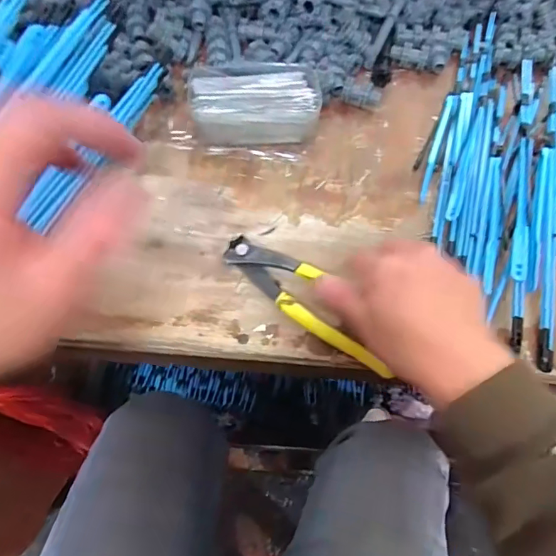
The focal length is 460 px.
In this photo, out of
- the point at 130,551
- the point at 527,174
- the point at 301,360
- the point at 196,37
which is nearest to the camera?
the point at 301,360

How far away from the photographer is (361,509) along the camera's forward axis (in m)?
0.428

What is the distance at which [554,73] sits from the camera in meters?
0.472

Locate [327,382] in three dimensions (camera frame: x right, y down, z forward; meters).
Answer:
(0.091, 0.191, 0.835)

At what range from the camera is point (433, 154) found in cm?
45.2

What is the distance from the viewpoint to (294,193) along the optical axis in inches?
17.06

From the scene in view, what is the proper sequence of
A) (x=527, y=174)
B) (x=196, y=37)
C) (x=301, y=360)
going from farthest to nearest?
(x=196, y=37), (x=527, y=174), (x=301, y=360)

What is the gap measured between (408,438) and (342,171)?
10.66 inches

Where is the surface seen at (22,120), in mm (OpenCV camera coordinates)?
(-89, -55, 171)

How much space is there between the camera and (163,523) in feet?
1.576

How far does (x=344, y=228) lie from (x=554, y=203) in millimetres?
192

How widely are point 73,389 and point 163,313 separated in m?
0.669

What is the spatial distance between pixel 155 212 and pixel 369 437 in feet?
1.003

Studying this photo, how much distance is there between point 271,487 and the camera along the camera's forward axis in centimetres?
105.9

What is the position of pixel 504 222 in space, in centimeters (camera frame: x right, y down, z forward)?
(19.8, -4.8, 39.6)

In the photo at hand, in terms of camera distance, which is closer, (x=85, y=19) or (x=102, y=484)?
(x=85, y=19)

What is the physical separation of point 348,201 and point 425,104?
0.508ft

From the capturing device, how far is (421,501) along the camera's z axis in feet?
1.383

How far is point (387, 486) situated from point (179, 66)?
476mm

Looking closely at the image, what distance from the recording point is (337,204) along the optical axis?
42.9 cm

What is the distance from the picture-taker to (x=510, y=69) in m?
0.515

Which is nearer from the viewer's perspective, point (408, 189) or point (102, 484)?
point (408, 189)

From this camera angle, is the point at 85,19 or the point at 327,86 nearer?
the point at 85,19
